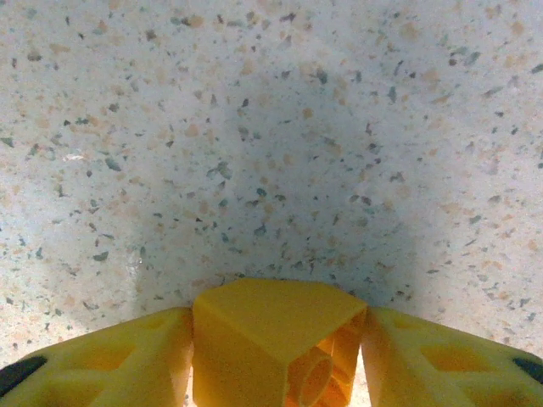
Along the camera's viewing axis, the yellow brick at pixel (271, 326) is 7 cm out.
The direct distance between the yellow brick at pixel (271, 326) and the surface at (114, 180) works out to 5 cm.
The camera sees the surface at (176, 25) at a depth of 7 cm.
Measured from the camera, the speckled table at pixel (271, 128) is 8 cm away.
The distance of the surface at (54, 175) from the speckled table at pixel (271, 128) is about 6 cm.
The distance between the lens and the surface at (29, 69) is 8 cm.
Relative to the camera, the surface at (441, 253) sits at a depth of 9 cm.
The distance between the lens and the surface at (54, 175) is 8 cm.
